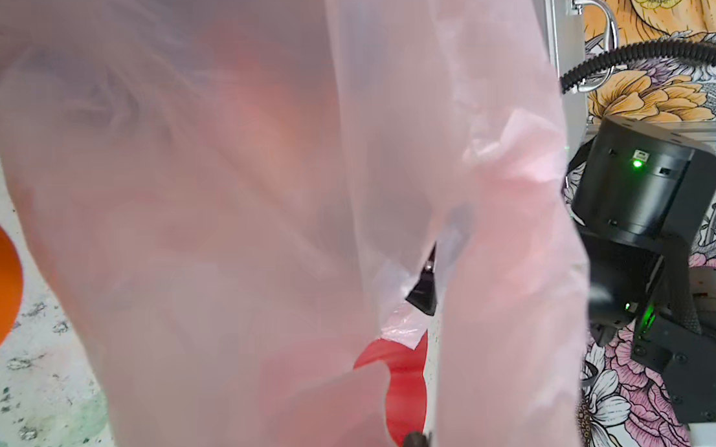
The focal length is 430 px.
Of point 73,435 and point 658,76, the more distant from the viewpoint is point 658,76.
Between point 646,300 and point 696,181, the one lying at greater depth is point 646,300.
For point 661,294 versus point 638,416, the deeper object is point 638,416.
